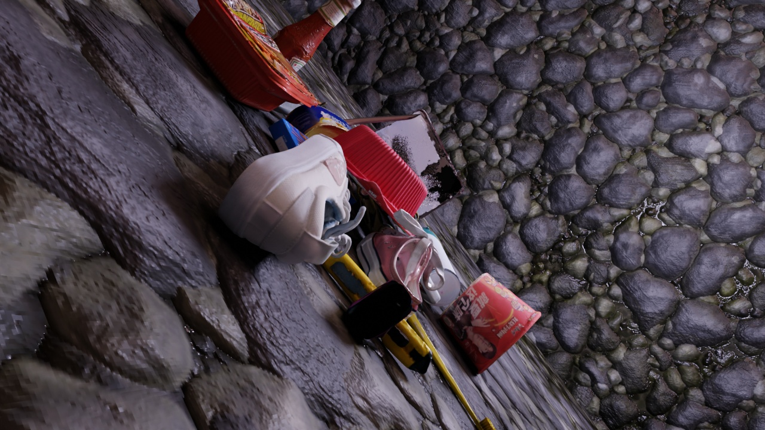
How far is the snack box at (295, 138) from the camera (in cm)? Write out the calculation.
Edges: (269, 131), (355, 200)
Physical span parallel to the image plane ≈ 15.0 cm
Apparent span = √((355 - 269)² + (200 - 131)²) = 110 px
Focal length ≈ 550 px
Depth = focal length · physical span / apparent span = 550 · 15.0 / 110 = 75.0 cm
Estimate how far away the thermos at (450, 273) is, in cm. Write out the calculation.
Edges: (431, 231), (433, 305)
Physical span parallel to the image plane ≈ 13.4 cm
Apparent span = √((433 - 431)² + (305 - 231)²) = 74 px
Depth = focal length · physical span / apparent span = 550 · 13.4 / 74 = 99.6 cm
